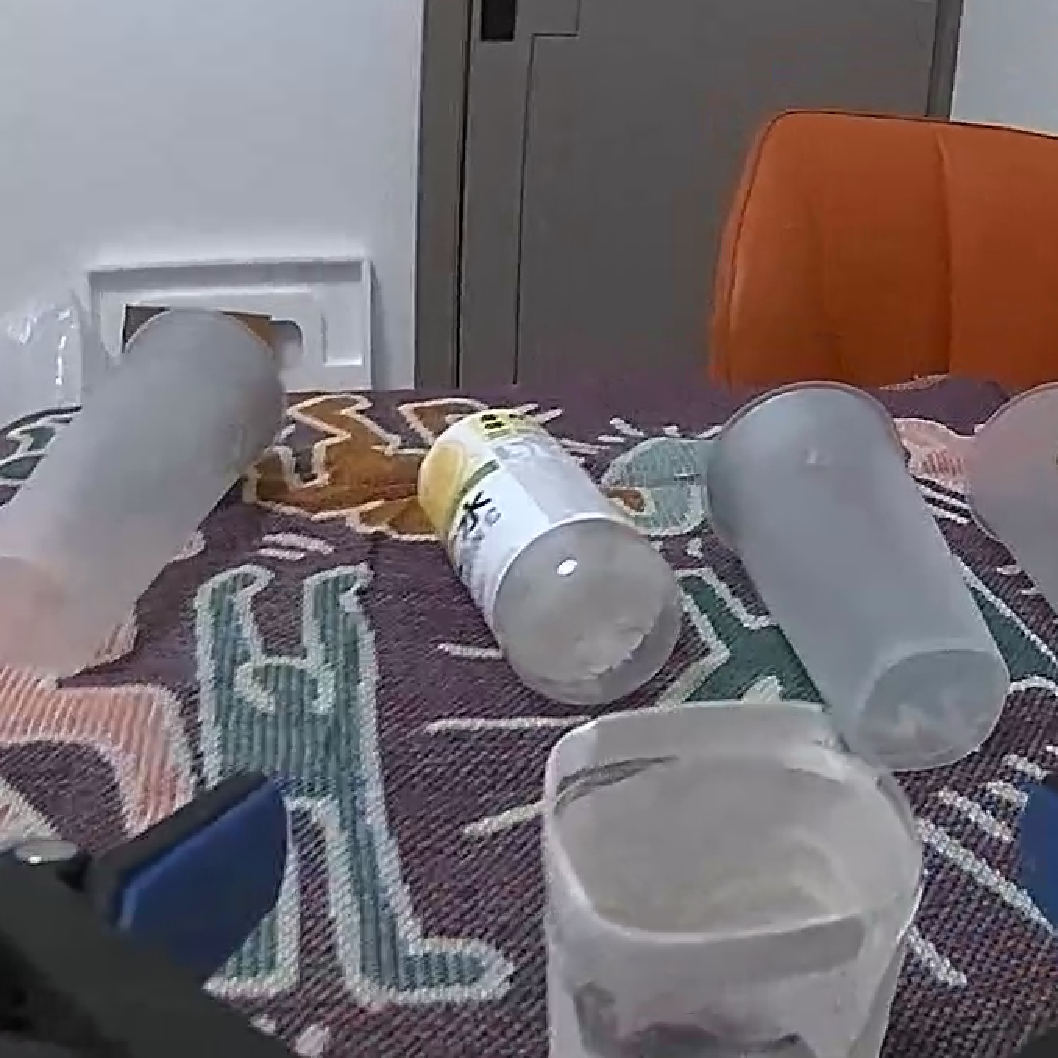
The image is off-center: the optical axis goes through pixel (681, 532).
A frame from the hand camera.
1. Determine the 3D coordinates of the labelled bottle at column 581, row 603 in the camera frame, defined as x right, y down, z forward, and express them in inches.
(-1.0, 1.1, 14.1)
